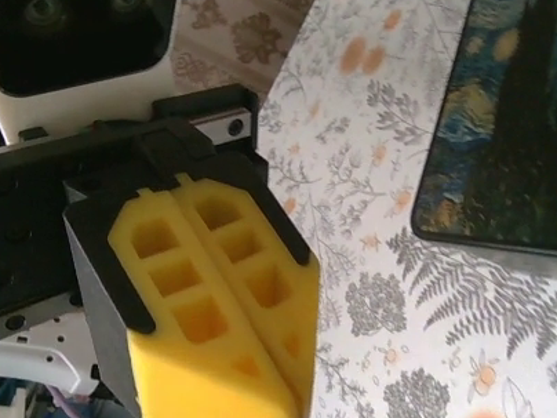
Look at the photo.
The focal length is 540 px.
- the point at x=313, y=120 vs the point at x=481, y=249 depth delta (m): 0.334
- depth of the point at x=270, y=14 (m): 0.730
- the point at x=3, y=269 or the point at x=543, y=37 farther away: point at x=543, y=37
